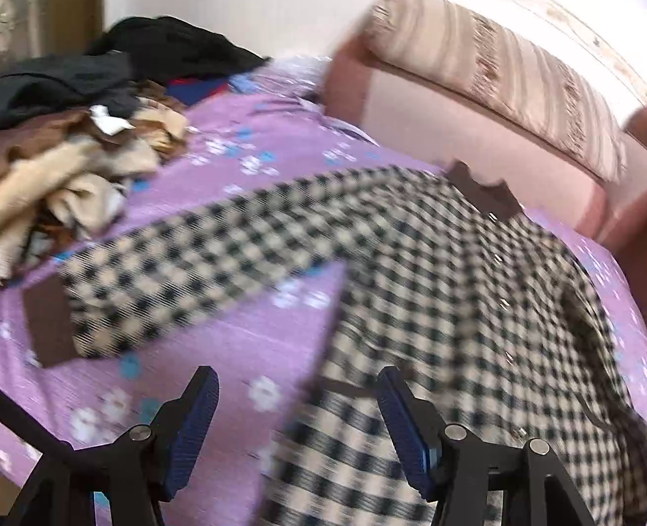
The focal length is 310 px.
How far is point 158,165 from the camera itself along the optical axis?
351 millimetres

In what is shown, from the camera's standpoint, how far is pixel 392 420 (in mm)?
89

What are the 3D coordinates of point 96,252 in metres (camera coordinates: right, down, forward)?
(-0.209, -0.015, 0.225)

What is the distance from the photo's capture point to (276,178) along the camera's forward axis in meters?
0.411

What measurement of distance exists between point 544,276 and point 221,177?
487 mm

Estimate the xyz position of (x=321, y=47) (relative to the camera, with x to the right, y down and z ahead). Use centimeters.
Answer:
(0.8, -60.4, 69.7)

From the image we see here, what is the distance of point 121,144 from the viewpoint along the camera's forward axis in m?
0.283

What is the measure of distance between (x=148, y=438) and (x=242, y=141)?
48.3 centimetres

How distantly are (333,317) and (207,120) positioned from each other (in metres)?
0.414

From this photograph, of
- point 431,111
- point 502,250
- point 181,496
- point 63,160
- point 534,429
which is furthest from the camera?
point 431,111

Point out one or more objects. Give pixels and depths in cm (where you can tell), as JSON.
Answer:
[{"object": "pink headboard", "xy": [449, 125], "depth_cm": 56.0}, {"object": "striped bolster", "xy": [499, 76], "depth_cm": 47.7}, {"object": "brown cuff", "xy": [50, 321]}, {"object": "purple flowered bed cover", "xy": [221, 358], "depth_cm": 22.1}, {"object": "black-and-cream checked coat", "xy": [449, 309], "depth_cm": 30.7}]

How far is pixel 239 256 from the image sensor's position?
0.292 meters

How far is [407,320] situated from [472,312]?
0.257 feet

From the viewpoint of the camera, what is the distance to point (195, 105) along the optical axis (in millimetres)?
489

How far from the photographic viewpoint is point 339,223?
323 millimetres

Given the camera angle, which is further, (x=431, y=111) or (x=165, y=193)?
(x=431, y=111)

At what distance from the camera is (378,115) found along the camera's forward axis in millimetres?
582

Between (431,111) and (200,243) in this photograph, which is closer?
(200,243)
